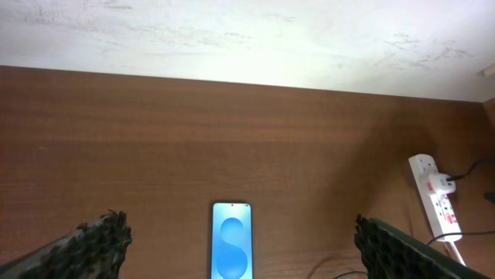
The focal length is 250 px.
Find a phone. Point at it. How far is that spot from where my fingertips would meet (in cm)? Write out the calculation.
Where the fingertips would meet: at (245, 229), depth ~ 9.5 cm
Phone: at (230, 225), depth ~ 46.2 cm
Ahead = object depth - fingertip depth = 46.2 - 9.5 = 36.7 cm
Right of the fingertips ~ -3.0 cm
Down from the fingertips ~ 12.4 cm
Straight-line distance = sqrt(ahead**2 + right**2 + down**2) = sqrt(36.7**2 + (-3.0)**2 + 12.4**2) = 38.9 cm
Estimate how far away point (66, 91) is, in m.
0.483
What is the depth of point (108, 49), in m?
0.462
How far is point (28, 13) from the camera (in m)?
0.378
